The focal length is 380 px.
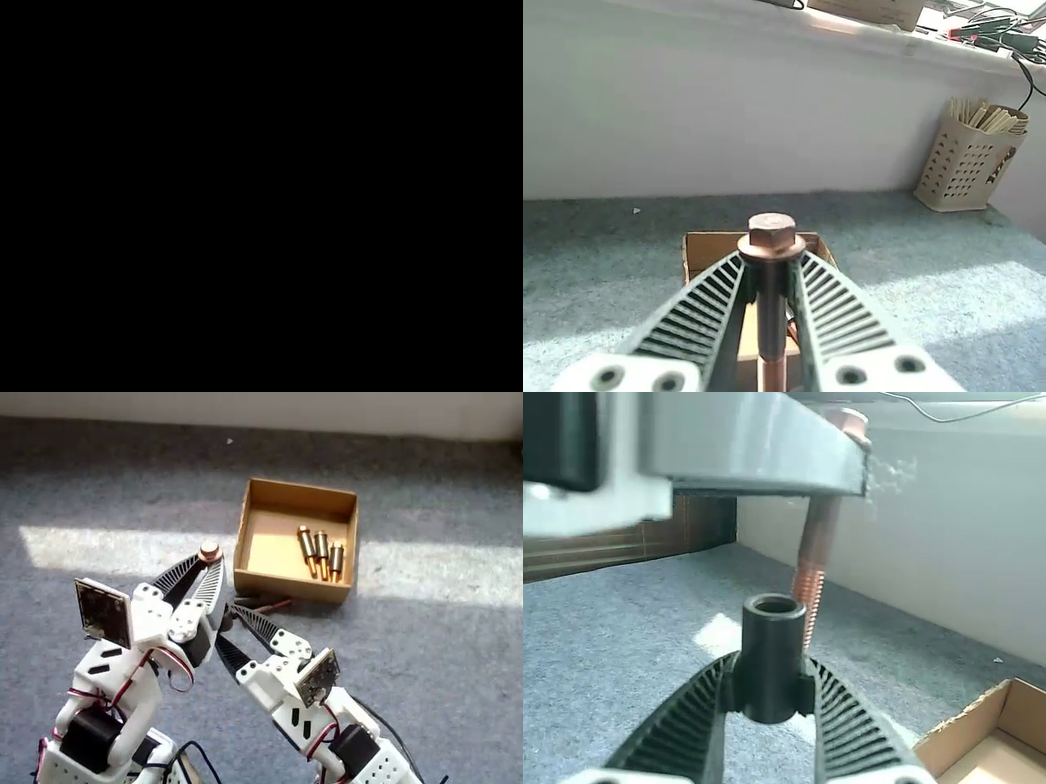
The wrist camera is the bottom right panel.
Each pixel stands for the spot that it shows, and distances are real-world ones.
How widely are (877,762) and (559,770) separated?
282 millimetres

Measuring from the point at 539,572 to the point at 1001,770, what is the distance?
0.654 metres

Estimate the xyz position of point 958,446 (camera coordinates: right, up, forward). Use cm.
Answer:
(20.6, 16.8, 44.6)

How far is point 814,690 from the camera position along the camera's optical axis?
0.340ft

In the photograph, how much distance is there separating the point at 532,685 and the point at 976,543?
1.642ft

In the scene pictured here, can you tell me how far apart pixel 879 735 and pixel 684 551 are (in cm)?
71.6

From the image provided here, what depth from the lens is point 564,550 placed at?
619mm

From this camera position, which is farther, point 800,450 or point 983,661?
point 983,661

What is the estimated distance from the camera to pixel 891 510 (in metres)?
0.534

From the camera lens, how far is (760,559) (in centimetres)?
74.1

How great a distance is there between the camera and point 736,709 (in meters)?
0.106

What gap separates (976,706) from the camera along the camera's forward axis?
284 mm

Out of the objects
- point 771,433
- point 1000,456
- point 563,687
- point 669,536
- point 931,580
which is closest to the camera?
point 771,433

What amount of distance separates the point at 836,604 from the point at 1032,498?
276mm

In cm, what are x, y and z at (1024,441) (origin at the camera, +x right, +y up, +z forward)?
(25.2, 15.5, 39.4)

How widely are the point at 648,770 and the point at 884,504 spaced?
519 mm

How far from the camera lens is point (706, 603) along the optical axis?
0.541 metres

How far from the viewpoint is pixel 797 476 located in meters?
0.086

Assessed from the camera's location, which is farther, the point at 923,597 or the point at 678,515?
the point at 678,515

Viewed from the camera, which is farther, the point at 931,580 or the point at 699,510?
the point at 699,510

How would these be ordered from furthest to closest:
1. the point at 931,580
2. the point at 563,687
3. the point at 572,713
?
the point at 931,580 → the point at 563,687 → the point at 572,713

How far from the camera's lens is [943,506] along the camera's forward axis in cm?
47.8

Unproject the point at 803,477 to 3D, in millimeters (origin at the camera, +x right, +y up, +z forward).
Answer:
(4, 26, 88)
